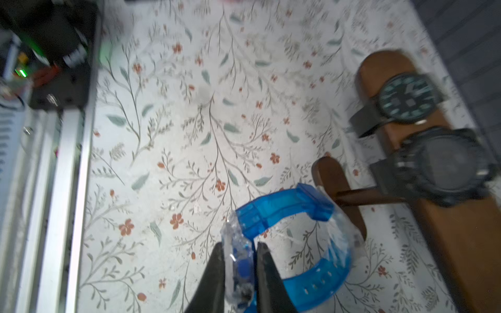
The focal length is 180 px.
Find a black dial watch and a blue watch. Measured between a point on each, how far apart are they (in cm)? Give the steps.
Black dial watch: at (407, 98), depth ≈ 14.6 cm
Blue watch: at (314, 286), depth ≈ 10.2 cm
Offset across the image ≈ 15.0 cm
Depth offset = 14.6 - 10.2 = 4.4 cm
Straight-line distance = sqrt(offset across the image^2 + depth offset^2) = sqrt(15.0^2 + 4.4^2) = 15.6 cm
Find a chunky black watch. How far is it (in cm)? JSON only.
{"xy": [439, 168], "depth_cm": 12.7}
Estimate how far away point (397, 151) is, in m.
0.14
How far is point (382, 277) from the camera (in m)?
0.26
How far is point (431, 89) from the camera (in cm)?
14.2
